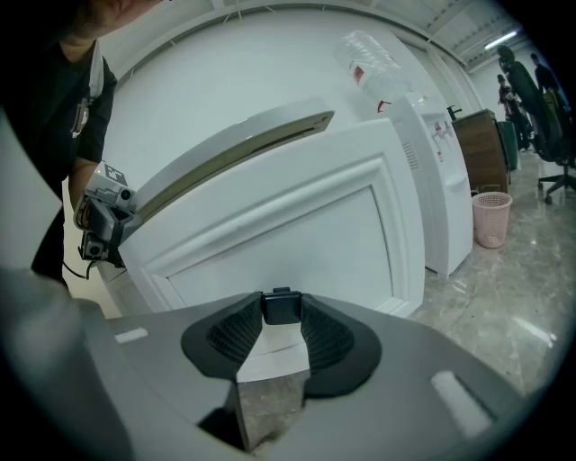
Depth order question: does point 271,128 come after point 308,127 going away from the camera?
Options: No | Yes
No
Depth of point 184,126 minus depth of point 177,172?
Options: 260 millimeters | 424 millimeters
424 millimeters
At what distance from the camera does point 221,113 appear?
Options: 308 millimeters | 658 millimeters | 1405 millimeters | 2999 millimeters
658 millimeters
